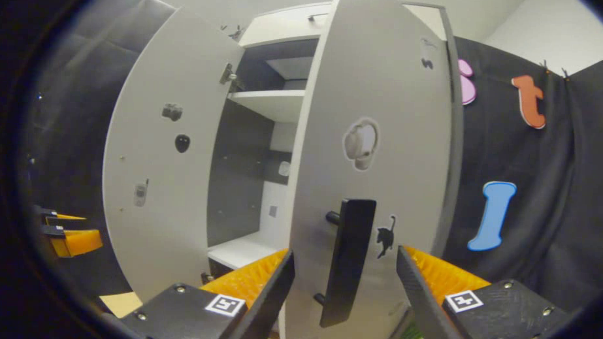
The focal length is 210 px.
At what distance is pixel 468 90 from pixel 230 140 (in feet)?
2.693

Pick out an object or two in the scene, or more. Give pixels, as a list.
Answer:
- black handle (347,260)

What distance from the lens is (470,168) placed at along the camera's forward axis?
1.855ft

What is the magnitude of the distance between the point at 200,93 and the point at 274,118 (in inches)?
11.76

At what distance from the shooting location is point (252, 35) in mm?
435

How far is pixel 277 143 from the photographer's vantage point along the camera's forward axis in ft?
2.270

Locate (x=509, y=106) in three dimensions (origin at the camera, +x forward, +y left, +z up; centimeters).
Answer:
(46.1, -76.5, 27.4)

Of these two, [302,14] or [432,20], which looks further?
[302,14]

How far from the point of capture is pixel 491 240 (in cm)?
53.2

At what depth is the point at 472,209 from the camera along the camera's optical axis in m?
0.571

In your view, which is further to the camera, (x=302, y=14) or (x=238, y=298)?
(x=302, y=14)

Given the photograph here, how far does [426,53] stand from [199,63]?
413 millimetres

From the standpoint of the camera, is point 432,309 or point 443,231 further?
point 443,231

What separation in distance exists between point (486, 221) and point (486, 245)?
131 mm

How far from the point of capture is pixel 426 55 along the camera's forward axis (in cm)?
23.2

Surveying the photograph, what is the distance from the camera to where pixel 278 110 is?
0.538m

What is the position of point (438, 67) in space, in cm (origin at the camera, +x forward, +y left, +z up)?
(25.2, -21.5, 19.4)

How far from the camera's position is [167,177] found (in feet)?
1.117
